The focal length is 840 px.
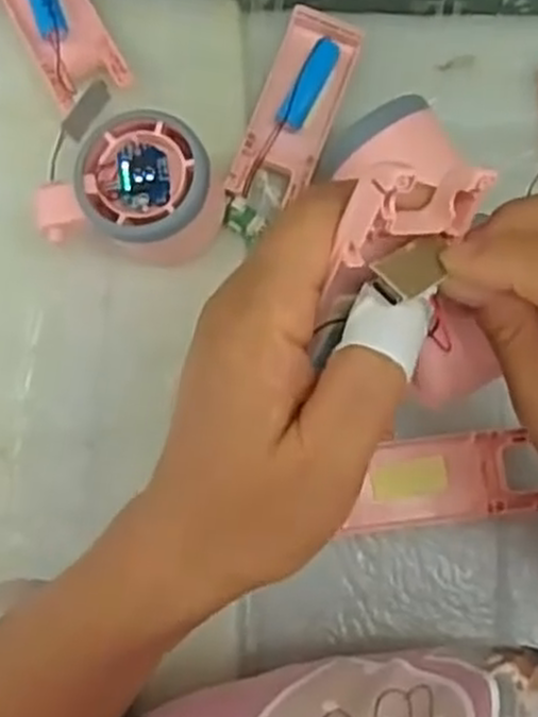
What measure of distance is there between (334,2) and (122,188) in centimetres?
16.6

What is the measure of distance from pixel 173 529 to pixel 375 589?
6.84 inches

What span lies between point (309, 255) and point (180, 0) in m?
0.262

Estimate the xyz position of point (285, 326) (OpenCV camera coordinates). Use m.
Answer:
(0.005, -0.009, 0.223)

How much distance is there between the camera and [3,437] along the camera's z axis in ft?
1.306

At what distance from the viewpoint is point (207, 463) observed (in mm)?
234

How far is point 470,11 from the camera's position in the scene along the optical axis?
0.427 metres

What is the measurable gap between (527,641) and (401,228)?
232 mm

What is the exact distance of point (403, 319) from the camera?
227 millimetres

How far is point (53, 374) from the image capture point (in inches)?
15.94

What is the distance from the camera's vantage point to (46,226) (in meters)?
0.385

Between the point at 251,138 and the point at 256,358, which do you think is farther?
the point at 251,138

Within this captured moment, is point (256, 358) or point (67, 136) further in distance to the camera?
point (67, 136)

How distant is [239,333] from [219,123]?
0.215 metres

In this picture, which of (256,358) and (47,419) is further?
(47,419)

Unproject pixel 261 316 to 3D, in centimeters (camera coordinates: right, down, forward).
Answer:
(-0.2, -1.1, 22.4)

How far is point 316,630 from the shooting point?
0.391 meters

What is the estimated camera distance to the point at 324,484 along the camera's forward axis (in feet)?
0.731

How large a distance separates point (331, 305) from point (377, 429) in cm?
4.0

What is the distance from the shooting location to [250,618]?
1.283ft

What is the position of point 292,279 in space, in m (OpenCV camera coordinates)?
(0.007, -0.021, 0.226)
